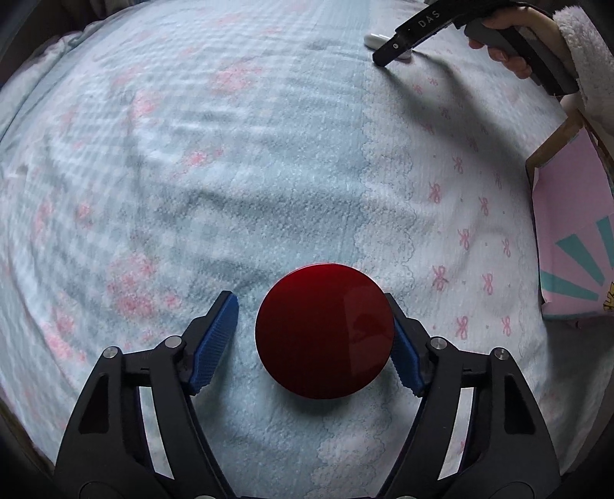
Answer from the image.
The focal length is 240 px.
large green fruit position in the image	Not in this picture.
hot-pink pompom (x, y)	Not in this picture.
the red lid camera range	0.083 m.
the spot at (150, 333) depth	0.105 m.
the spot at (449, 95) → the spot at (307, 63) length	0.165 m.
